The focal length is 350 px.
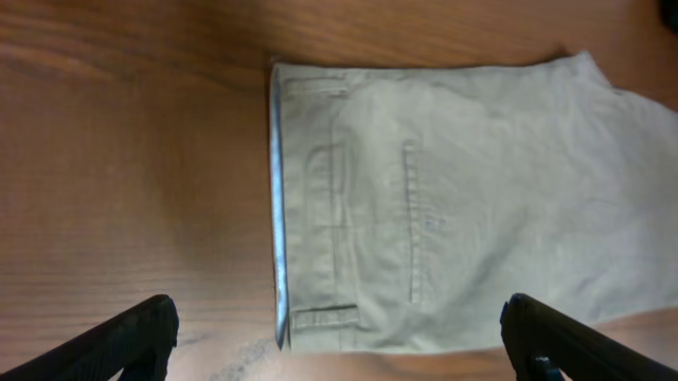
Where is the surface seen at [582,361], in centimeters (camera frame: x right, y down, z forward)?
(4.6, 3.3, 6.5)

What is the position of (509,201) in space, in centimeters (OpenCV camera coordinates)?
(17.6, 1.1, 35.9)

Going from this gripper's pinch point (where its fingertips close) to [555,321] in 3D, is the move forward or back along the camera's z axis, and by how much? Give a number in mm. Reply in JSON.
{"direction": "back", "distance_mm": 18}

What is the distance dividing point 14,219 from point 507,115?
426 mm

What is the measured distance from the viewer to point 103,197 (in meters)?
0.231

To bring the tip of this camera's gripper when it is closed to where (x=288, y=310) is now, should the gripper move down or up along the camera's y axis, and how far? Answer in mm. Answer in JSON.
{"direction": "down", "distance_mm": 59}

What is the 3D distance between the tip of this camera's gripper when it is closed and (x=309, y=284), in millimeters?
186

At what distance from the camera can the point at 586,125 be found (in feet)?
1.353

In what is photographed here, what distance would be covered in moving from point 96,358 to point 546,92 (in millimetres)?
456

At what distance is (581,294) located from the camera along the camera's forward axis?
1.266ft

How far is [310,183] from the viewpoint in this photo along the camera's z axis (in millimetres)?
283

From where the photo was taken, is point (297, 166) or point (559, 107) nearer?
point (297, 166)

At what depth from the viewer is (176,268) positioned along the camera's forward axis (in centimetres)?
24.3

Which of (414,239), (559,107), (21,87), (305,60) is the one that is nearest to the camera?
(21,87)

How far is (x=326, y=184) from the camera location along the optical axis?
0.944ft

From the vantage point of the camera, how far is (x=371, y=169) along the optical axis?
0.999 feet

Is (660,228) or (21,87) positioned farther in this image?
(660,228)

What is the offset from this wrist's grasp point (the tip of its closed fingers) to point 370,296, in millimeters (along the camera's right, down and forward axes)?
(26, 56, 198)

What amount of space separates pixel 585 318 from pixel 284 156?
0.381m

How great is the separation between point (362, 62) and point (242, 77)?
0.356 ft

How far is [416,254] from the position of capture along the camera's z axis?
0.313 meters

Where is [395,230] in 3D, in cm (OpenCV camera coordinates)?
(4.9, 3.5, 30.8)

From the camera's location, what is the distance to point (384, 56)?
31.9cm

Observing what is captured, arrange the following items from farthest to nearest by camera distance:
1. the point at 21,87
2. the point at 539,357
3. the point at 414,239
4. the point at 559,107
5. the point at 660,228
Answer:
the point at 660,228 → the point at 559,107 → the point at 414,239 → the point at 21,87 → the point at 539,357

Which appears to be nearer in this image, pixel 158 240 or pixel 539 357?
pixel 539 357

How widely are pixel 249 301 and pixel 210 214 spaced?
0.072m

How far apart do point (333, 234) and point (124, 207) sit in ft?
0.504
